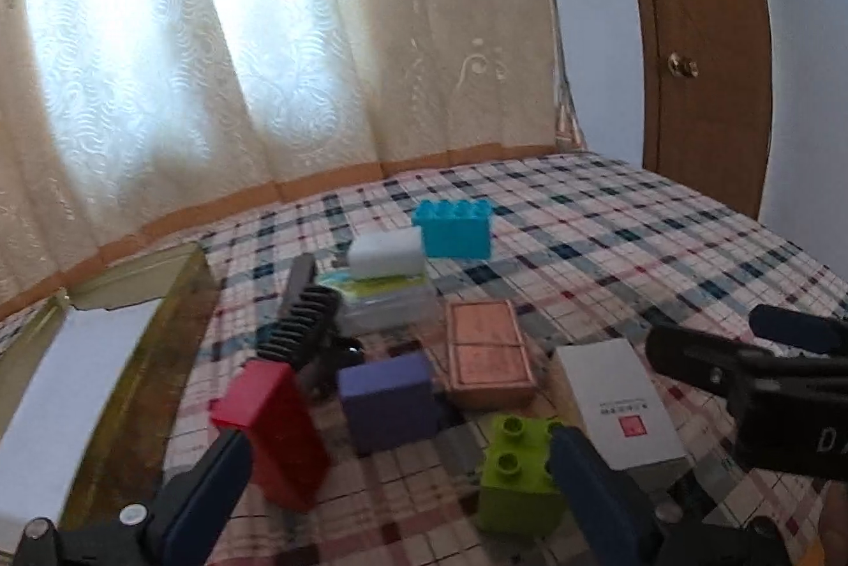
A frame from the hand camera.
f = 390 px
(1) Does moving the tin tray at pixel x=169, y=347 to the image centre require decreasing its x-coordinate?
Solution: no
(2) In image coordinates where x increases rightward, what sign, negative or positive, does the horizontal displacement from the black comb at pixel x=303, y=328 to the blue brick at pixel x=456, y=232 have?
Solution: positive
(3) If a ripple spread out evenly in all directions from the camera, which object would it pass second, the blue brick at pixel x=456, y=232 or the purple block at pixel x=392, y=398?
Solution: the blue brick
